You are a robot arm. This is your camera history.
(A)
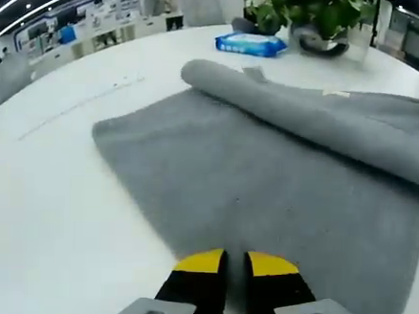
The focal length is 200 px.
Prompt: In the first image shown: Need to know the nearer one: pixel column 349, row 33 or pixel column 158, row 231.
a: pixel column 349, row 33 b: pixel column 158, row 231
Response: b

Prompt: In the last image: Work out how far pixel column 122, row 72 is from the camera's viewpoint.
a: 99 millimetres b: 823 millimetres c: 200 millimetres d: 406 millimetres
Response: d

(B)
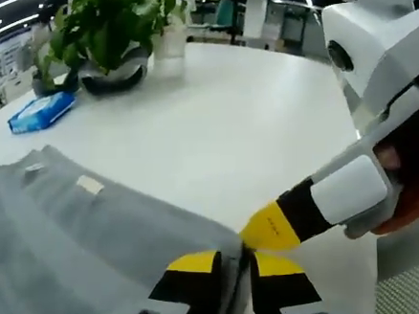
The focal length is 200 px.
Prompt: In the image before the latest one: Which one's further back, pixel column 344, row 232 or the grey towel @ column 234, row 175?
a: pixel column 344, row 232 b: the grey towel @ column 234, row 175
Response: b

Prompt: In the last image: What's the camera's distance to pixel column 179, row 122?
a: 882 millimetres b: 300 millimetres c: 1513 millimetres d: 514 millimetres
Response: b

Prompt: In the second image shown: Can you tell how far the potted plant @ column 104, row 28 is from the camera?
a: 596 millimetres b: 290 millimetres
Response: b

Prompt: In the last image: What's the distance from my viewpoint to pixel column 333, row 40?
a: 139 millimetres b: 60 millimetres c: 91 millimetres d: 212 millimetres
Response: c

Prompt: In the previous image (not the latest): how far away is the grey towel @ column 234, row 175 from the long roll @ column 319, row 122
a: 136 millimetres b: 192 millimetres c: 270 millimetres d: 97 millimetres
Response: d

